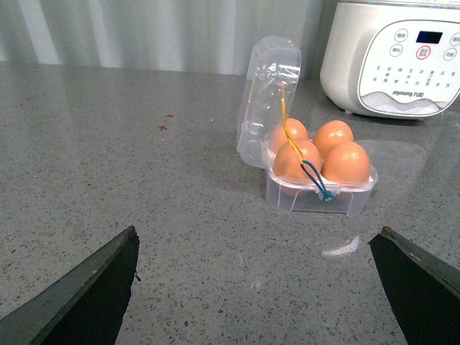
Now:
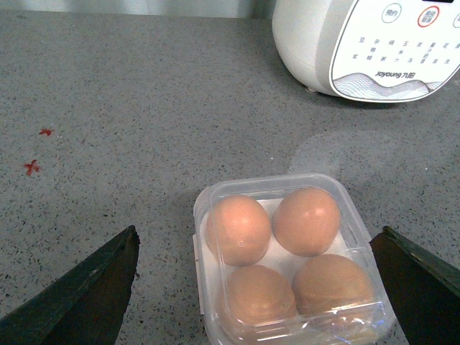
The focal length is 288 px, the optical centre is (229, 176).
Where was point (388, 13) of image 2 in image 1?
[394, 50]
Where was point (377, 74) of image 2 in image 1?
[393, 93]
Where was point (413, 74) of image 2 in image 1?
[422, 94]
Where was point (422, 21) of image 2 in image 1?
[419, 55]
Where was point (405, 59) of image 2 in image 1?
[412, 82]
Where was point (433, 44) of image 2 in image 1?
[432, 72]
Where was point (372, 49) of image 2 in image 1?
[387, 74]
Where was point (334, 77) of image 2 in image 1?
[361, 95]
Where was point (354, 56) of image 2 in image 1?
[374, 79]
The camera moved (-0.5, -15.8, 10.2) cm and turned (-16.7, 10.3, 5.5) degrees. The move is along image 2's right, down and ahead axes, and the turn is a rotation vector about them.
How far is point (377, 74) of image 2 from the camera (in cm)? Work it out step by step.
Same point in image 1: (393, 93)
Lens distortion: small
With the camera's turn undone = (393, 93) rotated by (16.7, -10.3, -5.5) degrees = (335, -12)
Disparity in y = -12 - 74 = -86 px
Pixels from centre = -12 - 176 = -188 px
Depth = (focal length * move down - pixels from centre * move ahead) / disparity = (288 * (-15.8) - (-188) * 10.2) / (-86) = (-4550.4 - (-1917.6)) / (-86) = -2632.8 / (-86) = 30.6 cm
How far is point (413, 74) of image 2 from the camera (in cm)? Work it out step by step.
Same point in image 1: (422, 94)
Lens distortion: small
With the camera's turn undone = (422, 94) rotated by (16.7, -10.3, -5.5) degrees = (362, -11)
Disparity in y = -11 - 74 = -85 px
Pixels from centre = -11 - 176 = -187 px
Depth = (focal length * move down - pixels from centre * move ahead) / disparity = (288 * (-15.8) - (-187) * 10.2) / (-85) = (-4550.4 - (-1907.4)) / (-85) = -2643 / (-85) = 31.1 cm
